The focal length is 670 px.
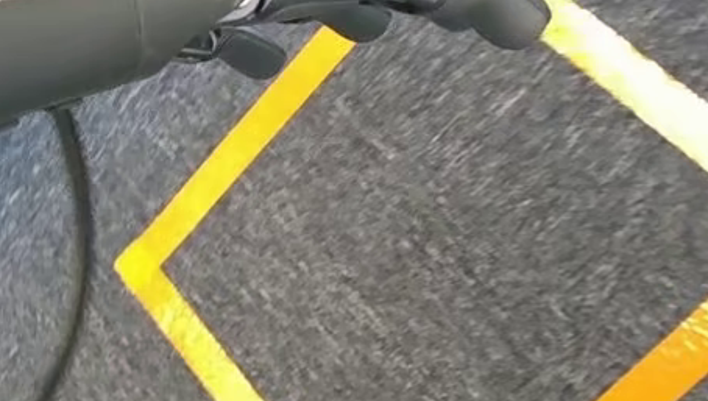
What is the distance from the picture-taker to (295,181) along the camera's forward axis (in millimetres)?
767

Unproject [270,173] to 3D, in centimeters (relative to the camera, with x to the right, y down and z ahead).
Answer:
(-9.7, -3.0, 77.5)

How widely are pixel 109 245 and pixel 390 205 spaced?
347 millimetres

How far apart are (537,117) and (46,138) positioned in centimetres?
59.9

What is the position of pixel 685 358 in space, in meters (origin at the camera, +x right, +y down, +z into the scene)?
(0.321, 0.153, 0.659)

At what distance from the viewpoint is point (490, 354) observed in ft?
2.29

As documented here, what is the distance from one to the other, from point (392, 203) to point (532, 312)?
18.6 cm

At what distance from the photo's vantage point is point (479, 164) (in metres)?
0.73

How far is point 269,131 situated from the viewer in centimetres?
78.1

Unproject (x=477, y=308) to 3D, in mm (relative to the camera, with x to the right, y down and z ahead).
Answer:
(129, 113, 708)

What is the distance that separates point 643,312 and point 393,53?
14.85 inches

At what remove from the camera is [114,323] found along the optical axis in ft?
2.60

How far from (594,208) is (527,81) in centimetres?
15.1

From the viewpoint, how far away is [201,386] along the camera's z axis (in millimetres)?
759

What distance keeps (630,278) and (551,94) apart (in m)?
0.20

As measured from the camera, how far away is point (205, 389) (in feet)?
2.49

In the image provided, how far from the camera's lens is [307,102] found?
776 millimetres

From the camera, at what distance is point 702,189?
0.67m
